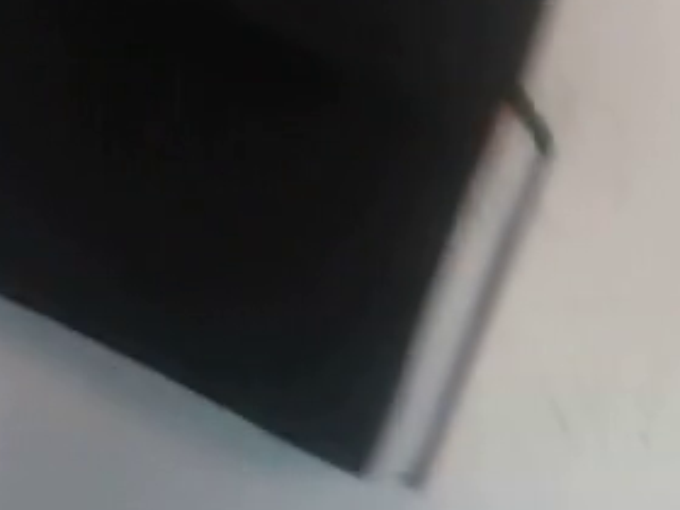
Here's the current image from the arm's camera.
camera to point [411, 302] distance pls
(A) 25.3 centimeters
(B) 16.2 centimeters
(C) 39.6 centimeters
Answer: A
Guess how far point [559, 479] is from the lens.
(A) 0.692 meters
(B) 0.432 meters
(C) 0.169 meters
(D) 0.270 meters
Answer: D
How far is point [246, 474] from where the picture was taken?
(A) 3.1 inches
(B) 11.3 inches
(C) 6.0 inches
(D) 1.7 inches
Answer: B
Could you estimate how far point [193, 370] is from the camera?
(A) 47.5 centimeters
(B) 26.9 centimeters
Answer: B
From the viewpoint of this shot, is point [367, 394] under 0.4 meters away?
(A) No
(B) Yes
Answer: B
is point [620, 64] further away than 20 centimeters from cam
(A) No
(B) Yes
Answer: B
